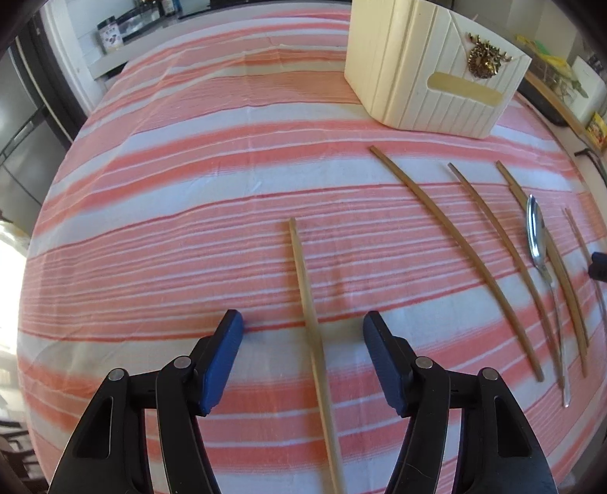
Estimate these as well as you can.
Please determine how far apart the pale chopstick at [304, 276] and the white ribbed utensil box at [432, 70] are. Reply in plain English.
=> Looks like 180 mm.
Going by depth from the camera, is pixel [448, 192] the nearer one relative to pixel [153, 369]?
=> no
Between the pale chopstick at [304, 276] and pixel [293, 65], which is at greater depth? Reply in plain English.
=> It's pixel [293, 65].
I want to know how far the white ribbed utensil box at [432, 70] is from the camera. Reply in plain English.
=> Roughly 126 mm.
Tell me how far into the scene pixel [246, 446] sits, measured from the camera. Reply in plain English.
=> I'd estimate 89 mm.
